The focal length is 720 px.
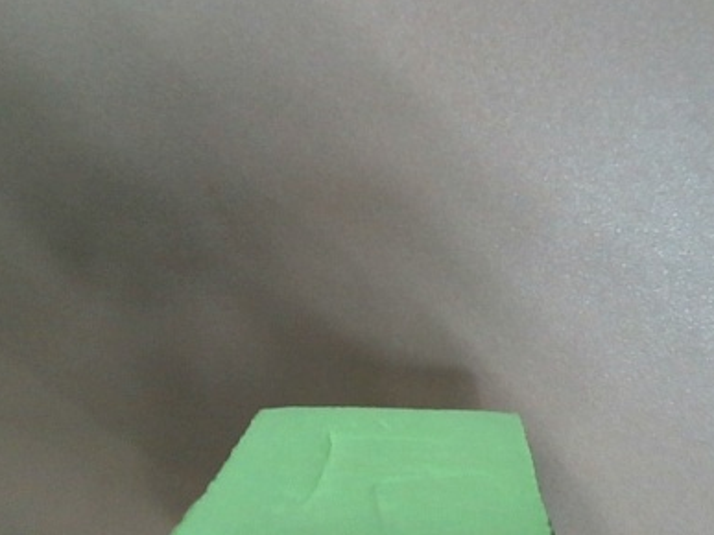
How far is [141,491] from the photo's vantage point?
0.690 ft

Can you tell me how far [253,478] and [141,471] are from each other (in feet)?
0.315

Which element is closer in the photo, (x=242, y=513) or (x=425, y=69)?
(x=242, y=513)

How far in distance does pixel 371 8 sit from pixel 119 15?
0.067 metres

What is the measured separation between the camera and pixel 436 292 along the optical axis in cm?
19.0

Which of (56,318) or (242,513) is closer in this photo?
(242,513)

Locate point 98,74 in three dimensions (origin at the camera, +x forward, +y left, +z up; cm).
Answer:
(19.8, 6.8, 5.1)

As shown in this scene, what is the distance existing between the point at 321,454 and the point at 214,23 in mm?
117

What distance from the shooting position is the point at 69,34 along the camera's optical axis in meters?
0.198

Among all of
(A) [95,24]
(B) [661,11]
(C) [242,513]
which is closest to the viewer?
(C) [242,513]

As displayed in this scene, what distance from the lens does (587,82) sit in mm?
178

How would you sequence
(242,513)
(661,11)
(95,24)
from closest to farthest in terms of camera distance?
(242,513) → (661,11) → (95,24)

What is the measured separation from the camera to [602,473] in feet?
0.618

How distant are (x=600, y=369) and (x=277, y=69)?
0.117 m

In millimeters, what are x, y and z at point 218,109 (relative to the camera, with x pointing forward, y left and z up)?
(194, 36, 41)

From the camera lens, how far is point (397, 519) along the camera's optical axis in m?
0.112

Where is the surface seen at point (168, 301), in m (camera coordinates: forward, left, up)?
(0.202, 0.051, -0.009)

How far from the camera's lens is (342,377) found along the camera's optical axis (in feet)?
0.646

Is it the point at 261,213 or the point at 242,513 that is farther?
the point at 261,213

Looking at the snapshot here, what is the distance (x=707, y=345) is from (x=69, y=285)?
175 mm

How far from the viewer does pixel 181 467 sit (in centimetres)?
20.7

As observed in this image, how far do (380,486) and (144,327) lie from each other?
104 mm

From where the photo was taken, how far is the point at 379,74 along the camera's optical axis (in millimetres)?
186
